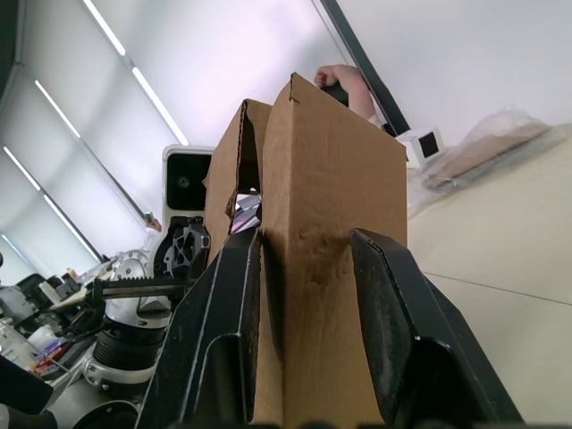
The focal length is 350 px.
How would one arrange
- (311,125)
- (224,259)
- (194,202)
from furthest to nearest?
(194,202) → (311,125) → (224,259)

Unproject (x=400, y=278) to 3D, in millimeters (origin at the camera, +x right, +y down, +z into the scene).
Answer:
(22, 12, 69)

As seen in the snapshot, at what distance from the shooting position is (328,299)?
0.097 meters

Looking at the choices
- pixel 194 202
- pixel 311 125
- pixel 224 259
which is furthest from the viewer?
pixel 194 202

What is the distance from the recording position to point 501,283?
355 mm

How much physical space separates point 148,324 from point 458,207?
46.4 cm

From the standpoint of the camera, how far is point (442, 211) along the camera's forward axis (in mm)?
559

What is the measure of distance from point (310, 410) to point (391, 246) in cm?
4.7

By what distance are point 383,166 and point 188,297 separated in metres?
0.086

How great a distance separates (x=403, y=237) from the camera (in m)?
0.130

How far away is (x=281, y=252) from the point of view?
0.302 ft

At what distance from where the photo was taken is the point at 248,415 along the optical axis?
0.217ft

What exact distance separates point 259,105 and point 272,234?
46mm

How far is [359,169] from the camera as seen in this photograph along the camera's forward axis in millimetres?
114

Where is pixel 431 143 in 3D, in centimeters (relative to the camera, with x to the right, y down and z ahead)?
(31.7, -15.5, 76.5)

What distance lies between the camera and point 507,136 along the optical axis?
0.588 m

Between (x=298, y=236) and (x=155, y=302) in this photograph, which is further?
(x=155, y=302)

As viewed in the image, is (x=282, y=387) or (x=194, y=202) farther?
(x=194, y=202)

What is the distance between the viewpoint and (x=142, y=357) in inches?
11.32

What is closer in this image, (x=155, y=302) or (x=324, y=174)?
(x=324, y=174)

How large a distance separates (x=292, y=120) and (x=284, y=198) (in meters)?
0.022

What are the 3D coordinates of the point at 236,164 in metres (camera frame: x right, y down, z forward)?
(-0.018, -0.018, 0.128)

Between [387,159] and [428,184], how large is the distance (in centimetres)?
53.7
